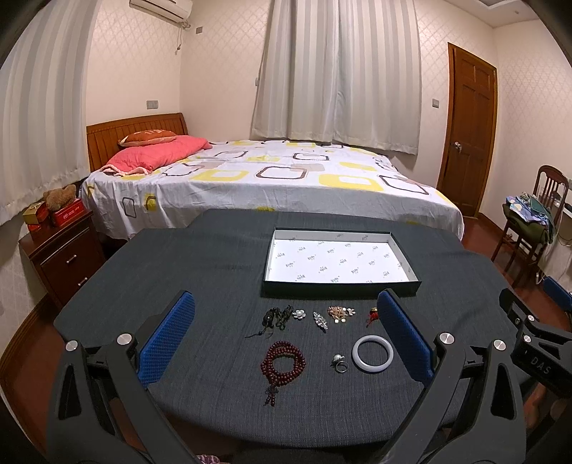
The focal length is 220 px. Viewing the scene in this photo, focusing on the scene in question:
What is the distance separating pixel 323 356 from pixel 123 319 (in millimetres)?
372

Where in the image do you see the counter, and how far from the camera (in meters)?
(200,271), 0.460 meters

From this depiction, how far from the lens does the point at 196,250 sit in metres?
0.531

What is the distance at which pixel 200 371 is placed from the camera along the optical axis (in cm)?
25.9

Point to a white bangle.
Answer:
(373, 353)

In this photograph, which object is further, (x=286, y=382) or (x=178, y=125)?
(x=178, y=125)

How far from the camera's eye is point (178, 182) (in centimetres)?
85.0

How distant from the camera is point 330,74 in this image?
161.2 centimetres

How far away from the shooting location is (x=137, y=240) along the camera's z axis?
21.99 inches

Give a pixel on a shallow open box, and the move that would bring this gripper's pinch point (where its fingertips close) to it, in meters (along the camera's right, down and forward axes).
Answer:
[341, 286], offset (0.103, 0.069, 0.263)

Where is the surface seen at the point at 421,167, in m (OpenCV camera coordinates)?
(1.442, -0.670, 1.967)

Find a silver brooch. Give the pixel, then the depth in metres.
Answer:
[321, 320], 0.356 metres

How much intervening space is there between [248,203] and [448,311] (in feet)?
2.397

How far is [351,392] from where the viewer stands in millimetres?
237

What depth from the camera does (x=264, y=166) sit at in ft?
3.568

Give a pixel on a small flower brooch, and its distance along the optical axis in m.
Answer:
(299, 314), 0.366 m

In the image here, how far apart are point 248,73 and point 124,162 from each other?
4.871ft

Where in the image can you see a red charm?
(373, 317)

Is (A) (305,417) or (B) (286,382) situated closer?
(A) (305,417)

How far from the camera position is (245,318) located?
0.358m

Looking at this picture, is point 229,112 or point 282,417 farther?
point 229,112

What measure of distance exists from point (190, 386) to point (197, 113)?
2451 mm

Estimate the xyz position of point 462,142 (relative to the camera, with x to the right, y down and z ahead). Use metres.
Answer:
(1.935, -0.974, 1.699)
